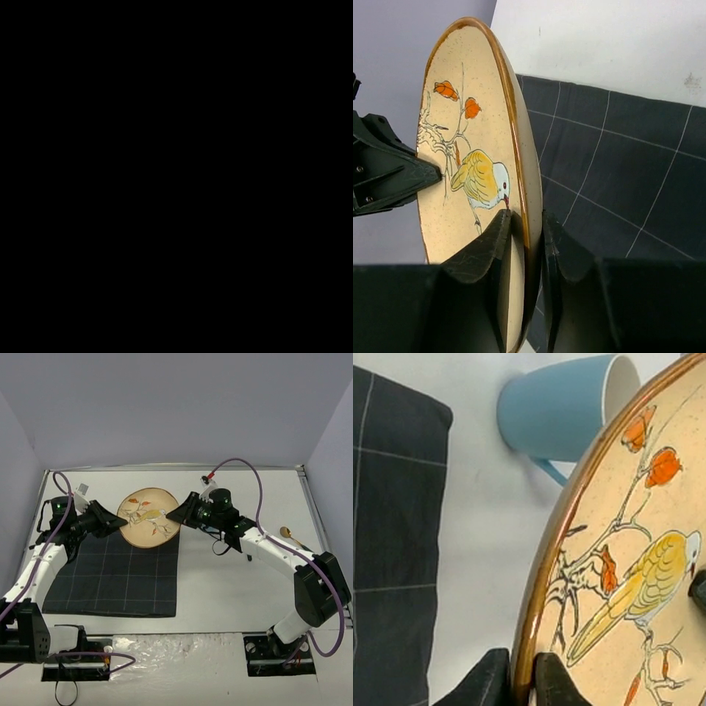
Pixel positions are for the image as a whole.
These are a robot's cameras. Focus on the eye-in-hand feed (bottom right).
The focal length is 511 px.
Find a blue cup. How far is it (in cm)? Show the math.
Location: (555, 405)
Endpoints: (520, 453), (594, 356)
Size in the image = √((594 − 520)² + (453 − 356)²) = 122 px
Real size ≈ 9.9 cm
Distance from the camera = focal length × real size / size in the image = 511 × 9.9 / 122 = 41.5 cm
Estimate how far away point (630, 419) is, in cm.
14.6
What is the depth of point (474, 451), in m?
0.406
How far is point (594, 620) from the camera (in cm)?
17.6
